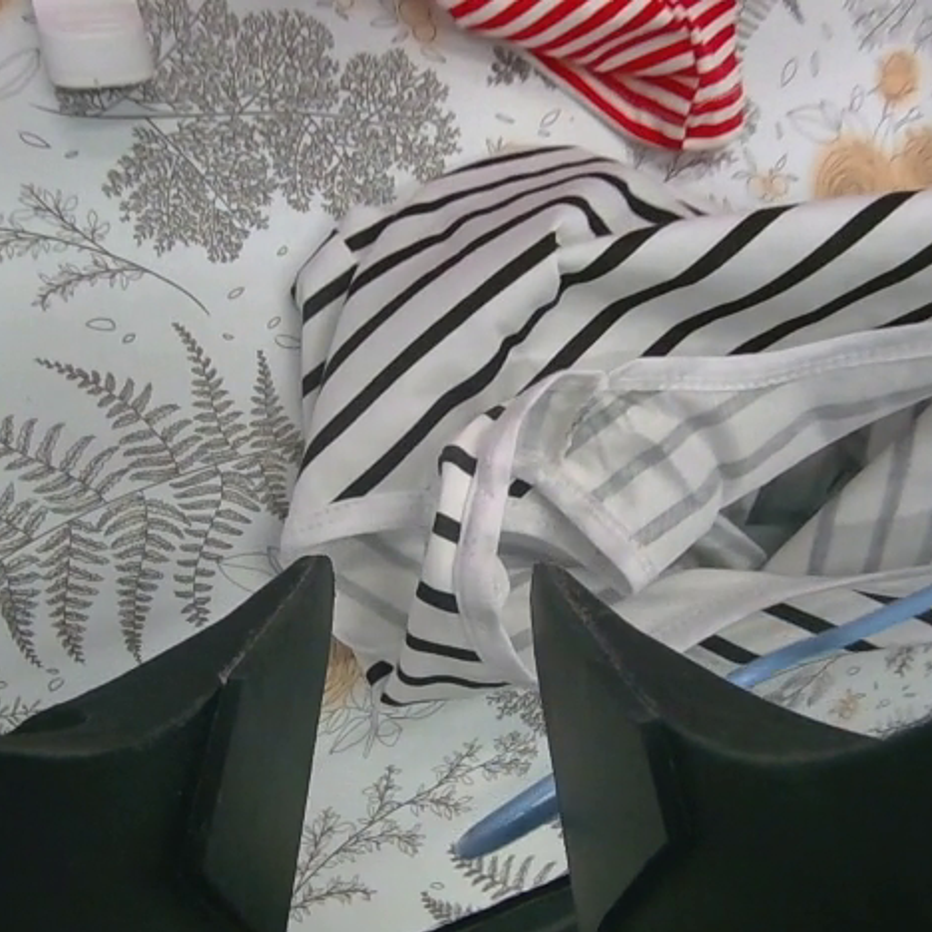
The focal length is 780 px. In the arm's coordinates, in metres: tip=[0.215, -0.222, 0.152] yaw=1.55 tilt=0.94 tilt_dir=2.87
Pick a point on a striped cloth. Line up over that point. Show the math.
Striped cloth: at (654, 64)
Spot straight below the gripper: (315, 543)
Offset right in the image: about 0.111 m
Offset up in the image: about 0.169 m
Image right, in the arm's axes = (cos(yaw), sin(yaw)) = (cos(1.55), sin(1.55)) = (0.021, 1.000)
Image up, in the arm's axes = (-sin(yaw), cos(yaw)) = (-1.000, 0.021)
Move = offset right * image right + offset up * image up = 0.111 * (0.021, 1.000) + 0.169 * (-1.000, 0.021) = (-0.167, 0.115) m
Goal = tip + move = (0.215, -0.222) + (-0.167, 0.115) = (0.048, -0.107) m
Length of the move = sqrt((-0.167)^2 + 0.115^2) = 0.203 m
Lined up already (within 0.02 m)? 0.203 >= 0.02, so no
